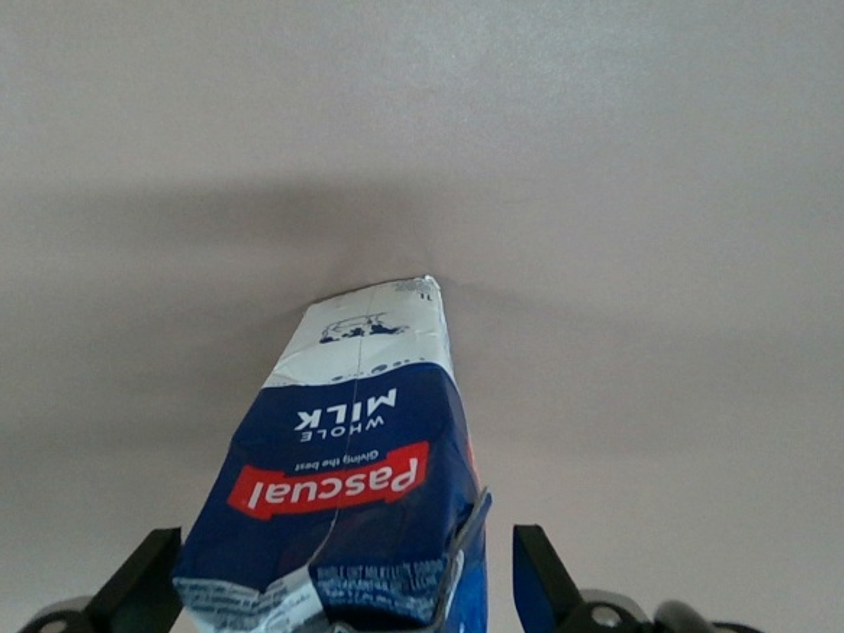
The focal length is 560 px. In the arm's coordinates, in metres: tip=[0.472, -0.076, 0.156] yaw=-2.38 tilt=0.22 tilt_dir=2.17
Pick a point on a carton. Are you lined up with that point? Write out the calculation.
Carton: pixel (354, 505)
Where the gripper would land: (348, 535)
Offset right in the image: about 0.004 m
Offset up in the image: about 0.023 m
Image right, in the arm's axes = (cos(yaw), sin(yaw)) = (cos(-2.38), sin(-2.38)) = (-0.724, -0.690)
Image up, in the arm's axes = (-sin(yaw), cos(yaw)) = (0.690, -0.724)
Move = offset right * image right + offset up * image up = 0.004 * (-0.724, -0.690) + 0.023 * (0.690, -0.724) = (0.013, -0.019) m
Target = tip + move = (0.472, -0.076) + (0.013, -0.019) = (0.485, -0.095) m
Distance to move = sqrt(0.013^2 + (-0.019)^2) = 0.023 m
Lined up (within 0.02 m)? 0.023 >= 0.02, so no
